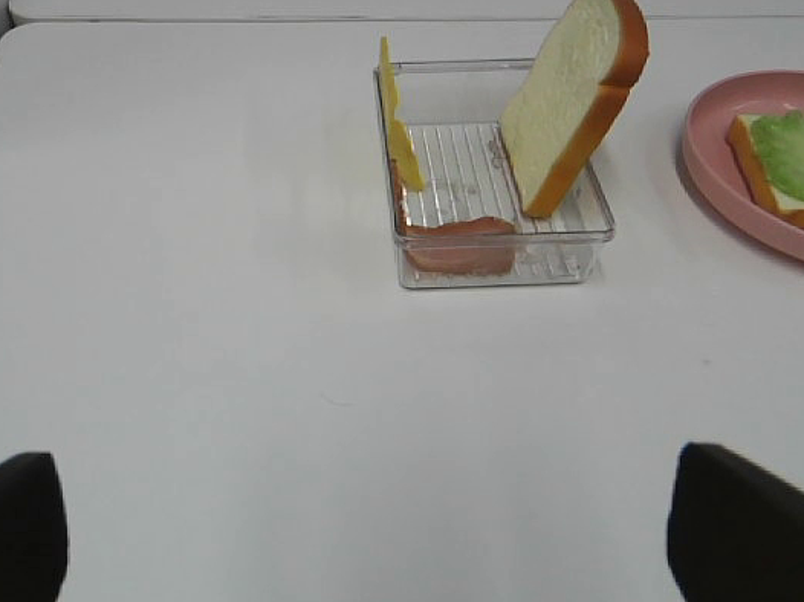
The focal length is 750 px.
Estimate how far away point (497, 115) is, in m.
0.59
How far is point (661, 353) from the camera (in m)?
0.45
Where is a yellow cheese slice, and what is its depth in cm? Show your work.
Pixel: (398, 141)
Endpoints: (379, 62), (413, 190)
Size in the image = √((413 − 379)² + (190 − 62)²) = 132 px
Physical size ≈ 9.2 cm
Distance = focal length × physical size / size in the image = 750 × 9.2 / 132 = 52.3 cm
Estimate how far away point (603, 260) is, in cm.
49.8
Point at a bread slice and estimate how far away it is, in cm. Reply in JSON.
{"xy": [589, 64], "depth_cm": 46.5}
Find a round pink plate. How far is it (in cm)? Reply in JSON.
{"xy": [758, 90], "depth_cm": 59.6}
